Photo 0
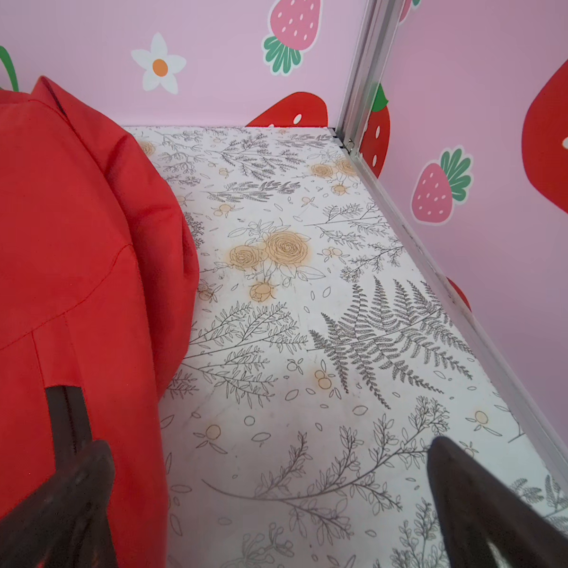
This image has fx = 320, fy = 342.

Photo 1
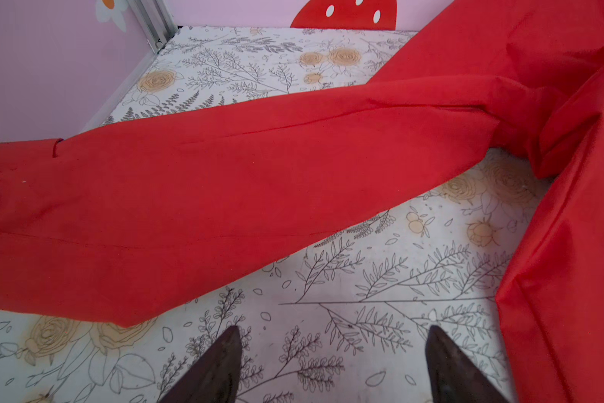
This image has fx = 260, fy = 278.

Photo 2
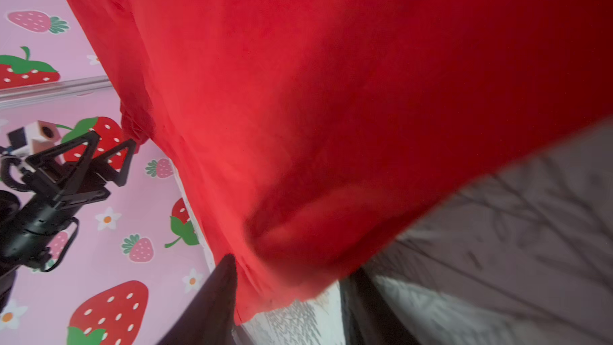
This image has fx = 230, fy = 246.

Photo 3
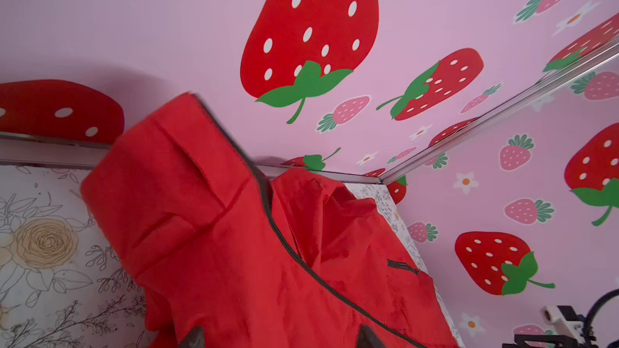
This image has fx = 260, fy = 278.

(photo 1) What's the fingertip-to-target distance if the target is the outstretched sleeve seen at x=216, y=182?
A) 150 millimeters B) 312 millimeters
A)
